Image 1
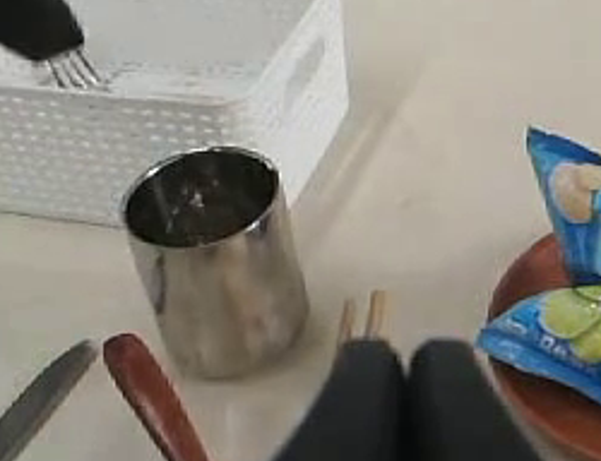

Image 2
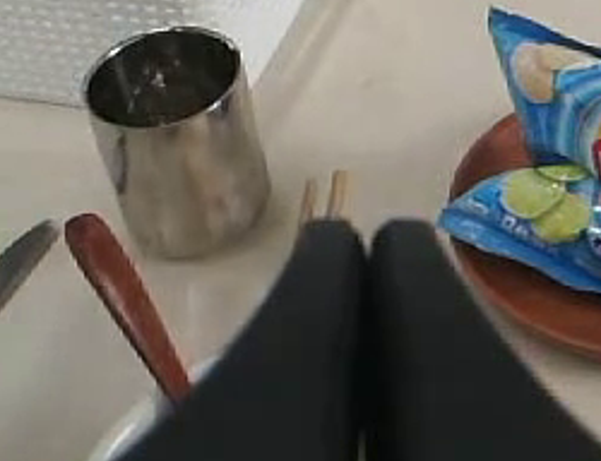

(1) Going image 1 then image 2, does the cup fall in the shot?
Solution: no
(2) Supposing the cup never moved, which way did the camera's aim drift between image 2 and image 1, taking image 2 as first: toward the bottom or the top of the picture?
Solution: the top
